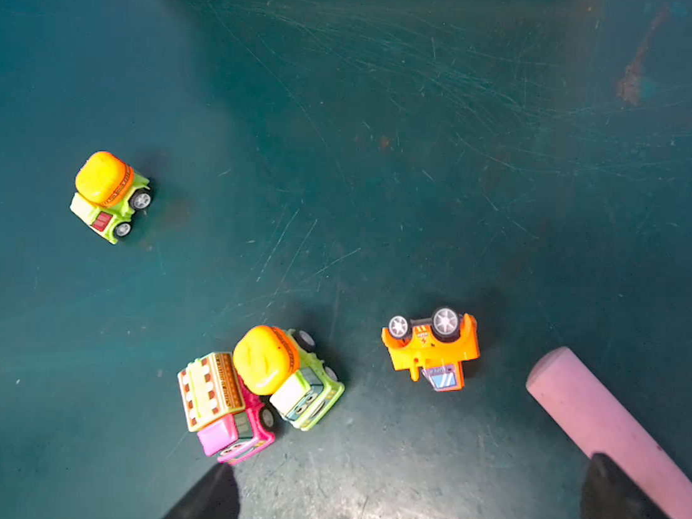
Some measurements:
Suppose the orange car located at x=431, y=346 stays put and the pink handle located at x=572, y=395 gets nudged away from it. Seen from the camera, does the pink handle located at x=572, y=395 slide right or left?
right
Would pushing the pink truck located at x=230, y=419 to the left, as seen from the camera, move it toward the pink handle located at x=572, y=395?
no
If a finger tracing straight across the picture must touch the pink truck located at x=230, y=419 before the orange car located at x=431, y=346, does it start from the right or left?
left
